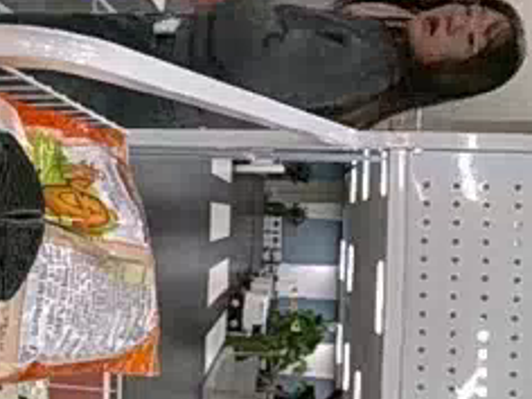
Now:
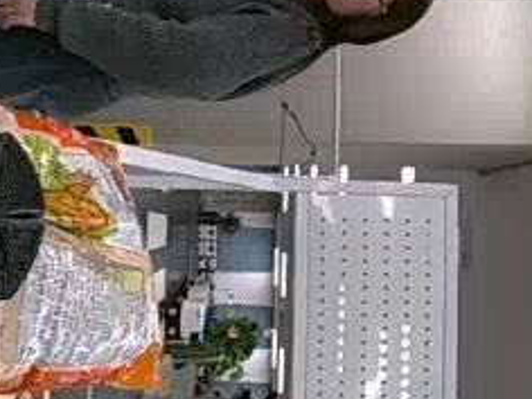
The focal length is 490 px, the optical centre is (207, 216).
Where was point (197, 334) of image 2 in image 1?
[259, 327]
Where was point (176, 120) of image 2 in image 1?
hidden
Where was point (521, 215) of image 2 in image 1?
out of view
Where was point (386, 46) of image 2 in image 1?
hidden
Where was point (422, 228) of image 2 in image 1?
out of view
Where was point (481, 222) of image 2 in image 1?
out of view
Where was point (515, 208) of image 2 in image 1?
out of view
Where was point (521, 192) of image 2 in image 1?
out of view
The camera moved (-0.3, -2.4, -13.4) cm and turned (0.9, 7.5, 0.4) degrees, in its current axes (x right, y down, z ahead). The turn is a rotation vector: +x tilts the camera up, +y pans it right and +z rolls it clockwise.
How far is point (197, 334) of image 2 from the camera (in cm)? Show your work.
Same point in image 1: (259, 327)
Lens distortion: small
With the camera's turn undone = (259, 327) rotated by (-0.9, -7.5, -0.4) degrees = (196, 334)
Shift in x = 196 - 197 = -1 px, too small to triangulate
Depth ~ 881.2 cm
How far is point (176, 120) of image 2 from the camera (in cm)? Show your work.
Same point in image 1: hidden, so can't triangulate
Depth ~ 225.6 cm
